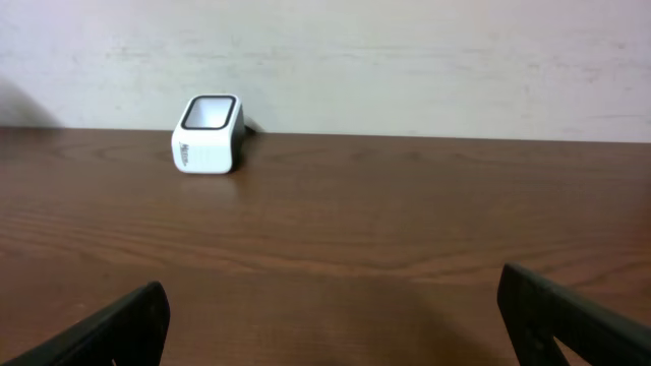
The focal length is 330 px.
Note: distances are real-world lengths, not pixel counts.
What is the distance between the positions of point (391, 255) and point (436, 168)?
0.700 feet

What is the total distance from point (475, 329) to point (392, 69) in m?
0.416

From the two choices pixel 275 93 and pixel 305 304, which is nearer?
pixel 305 304

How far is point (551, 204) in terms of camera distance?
419 millimetres

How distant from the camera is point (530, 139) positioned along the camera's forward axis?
1.927 feet

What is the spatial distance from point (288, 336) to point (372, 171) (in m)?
0.289

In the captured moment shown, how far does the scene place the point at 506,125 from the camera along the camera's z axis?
579mm

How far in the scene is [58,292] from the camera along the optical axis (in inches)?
12.06

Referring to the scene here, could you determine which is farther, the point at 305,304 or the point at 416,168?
the point at 416,168

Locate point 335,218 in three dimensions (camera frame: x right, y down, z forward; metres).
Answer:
(0.015, 0.044, 0.400)

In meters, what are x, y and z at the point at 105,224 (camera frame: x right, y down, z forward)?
(-0.261, 0.051, 0.393)

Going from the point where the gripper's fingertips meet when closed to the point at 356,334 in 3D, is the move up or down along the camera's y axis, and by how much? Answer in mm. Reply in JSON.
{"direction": "down", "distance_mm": 89}

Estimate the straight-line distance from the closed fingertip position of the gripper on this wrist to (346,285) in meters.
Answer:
0.226

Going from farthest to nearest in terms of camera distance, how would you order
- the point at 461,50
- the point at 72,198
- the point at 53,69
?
the point at 53,69, the point at 461,50, the point at 72,198

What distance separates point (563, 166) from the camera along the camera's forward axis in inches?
19.93

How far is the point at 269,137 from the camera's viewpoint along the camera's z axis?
609mm

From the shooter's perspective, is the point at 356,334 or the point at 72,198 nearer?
the point at 356,334

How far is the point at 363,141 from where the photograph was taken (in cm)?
58.7

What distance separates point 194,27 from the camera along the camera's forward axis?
54.6cm

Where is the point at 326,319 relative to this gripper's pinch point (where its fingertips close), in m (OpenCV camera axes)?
(0.003, 0.082, 0.184)

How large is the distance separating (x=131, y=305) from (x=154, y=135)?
61.9 cm

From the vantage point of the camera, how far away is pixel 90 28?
0.564m

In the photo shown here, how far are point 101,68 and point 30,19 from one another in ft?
0.420

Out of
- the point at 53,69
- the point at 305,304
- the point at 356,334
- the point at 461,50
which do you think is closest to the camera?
the point at 356,334

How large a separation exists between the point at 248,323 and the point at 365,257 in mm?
131

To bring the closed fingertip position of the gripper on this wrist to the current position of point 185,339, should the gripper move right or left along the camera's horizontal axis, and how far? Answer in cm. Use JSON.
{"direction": "left", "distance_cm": 11.0}

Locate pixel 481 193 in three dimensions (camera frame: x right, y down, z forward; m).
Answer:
(0.213, 0.016, 0.441)
